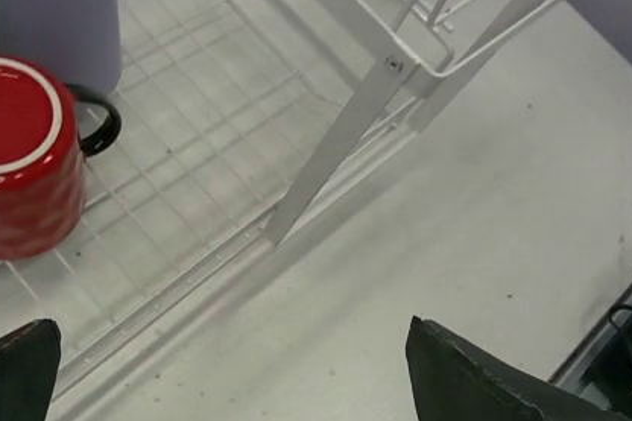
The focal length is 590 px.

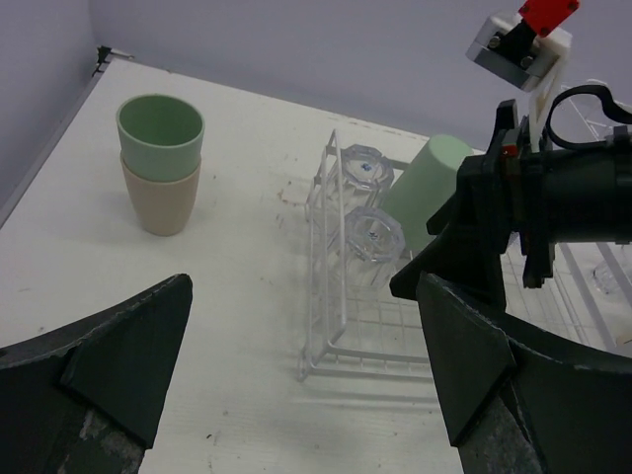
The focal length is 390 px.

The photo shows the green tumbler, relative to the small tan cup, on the right.
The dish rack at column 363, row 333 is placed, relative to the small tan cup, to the right in this shot.
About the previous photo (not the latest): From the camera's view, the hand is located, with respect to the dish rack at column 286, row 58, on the left.
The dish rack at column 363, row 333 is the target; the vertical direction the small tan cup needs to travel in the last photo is down.
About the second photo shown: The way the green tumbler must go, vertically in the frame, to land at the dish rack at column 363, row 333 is down.
